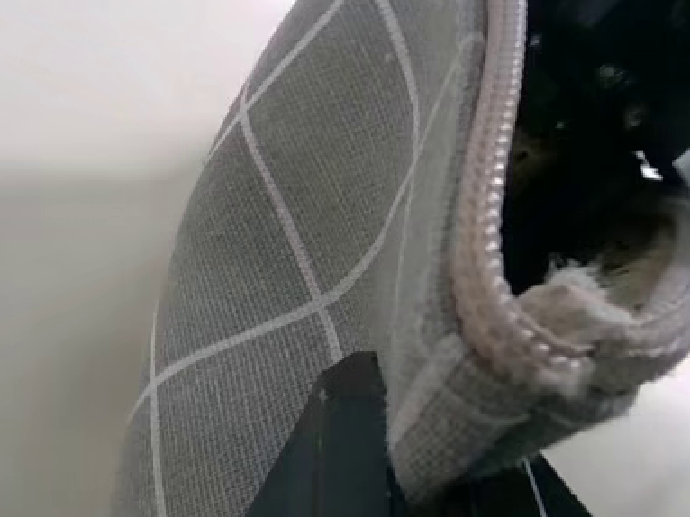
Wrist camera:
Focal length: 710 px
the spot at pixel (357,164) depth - 11.5 centimetres
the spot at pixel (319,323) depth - 11.2 centimetres
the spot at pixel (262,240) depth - 12.6 centimetres
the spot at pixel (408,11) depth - 10.7 centimetres
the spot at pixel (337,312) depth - 11.0 centimetres
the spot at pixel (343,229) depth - 11.5 centimetres
